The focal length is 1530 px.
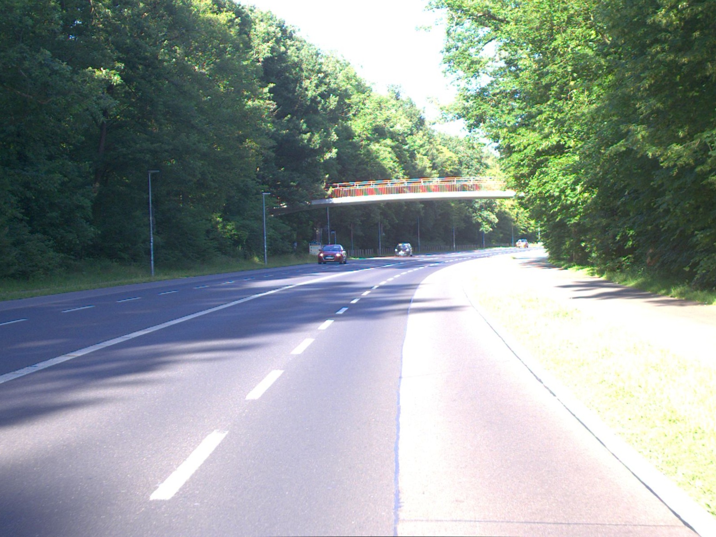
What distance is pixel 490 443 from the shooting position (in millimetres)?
11658

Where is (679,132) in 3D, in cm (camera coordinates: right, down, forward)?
(634, -266, 3011)

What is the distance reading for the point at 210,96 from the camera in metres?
78.4

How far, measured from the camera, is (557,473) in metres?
10.3

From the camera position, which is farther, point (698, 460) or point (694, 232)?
point (694, 232)

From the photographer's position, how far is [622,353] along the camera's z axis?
19128 mm

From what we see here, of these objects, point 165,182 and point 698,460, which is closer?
point 698,460

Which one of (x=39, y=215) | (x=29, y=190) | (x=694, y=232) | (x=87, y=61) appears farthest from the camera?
(x=29, y=190)

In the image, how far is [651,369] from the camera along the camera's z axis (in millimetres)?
16445

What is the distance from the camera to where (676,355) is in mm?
19083

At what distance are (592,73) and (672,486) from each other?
33648 millimetres

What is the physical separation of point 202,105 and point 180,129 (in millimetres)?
3913

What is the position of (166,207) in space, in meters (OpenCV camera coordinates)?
(-9.75, -3.09, 78.15)

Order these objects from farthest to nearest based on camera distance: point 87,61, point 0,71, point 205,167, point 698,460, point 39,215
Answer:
point 205,167 > point 39,215 > point 87,61 > point 0,71 > point 698,460

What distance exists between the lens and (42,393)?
605 inches

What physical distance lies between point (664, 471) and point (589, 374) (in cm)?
704

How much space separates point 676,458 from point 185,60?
6959cm

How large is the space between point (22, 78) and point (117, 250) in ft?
102

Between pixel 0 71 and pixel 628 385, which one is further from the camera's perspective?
pixel 0 71

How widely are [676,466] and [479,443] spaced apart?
5.70ft

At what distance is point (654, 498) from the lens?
9.26 metres

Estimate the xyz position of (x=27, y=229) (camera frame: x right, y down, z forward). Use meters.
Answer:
(-13.51, -1.59, 63.00)

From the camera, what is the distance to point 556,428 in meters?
12.7
